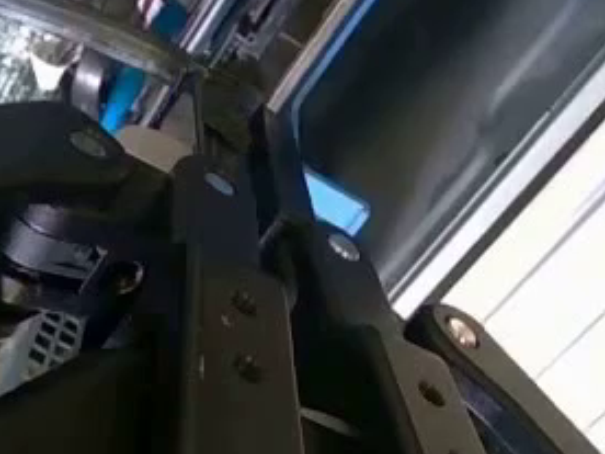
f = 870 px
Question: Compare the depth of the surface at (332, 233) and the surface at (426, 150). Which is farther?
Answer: surface at (426, 150)

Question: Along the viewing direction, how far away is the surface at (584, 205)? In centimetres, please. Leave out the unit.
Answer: 37.6

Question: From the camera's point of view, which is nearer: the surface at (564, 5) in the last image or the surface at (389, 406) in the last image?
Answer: surface at (389, 406) in the last image

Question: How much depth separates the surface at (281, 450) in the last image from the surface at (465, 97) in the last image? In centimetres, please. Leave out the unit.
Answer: 15.3

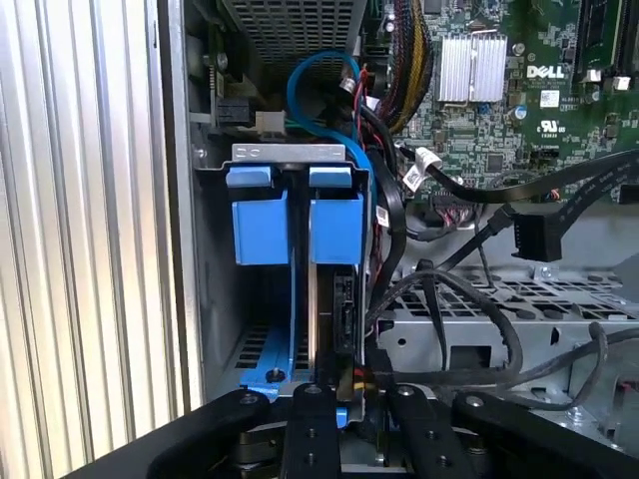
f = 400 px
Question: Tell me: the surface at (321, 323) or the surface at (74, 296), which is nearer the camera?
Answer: surface at (321, 323)

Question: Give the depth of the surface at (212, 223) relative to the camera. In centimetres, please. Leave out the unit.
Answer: 17.9

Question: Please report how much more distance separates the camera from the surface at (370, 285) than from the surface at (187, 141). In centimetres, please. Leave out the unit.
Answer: 7.2

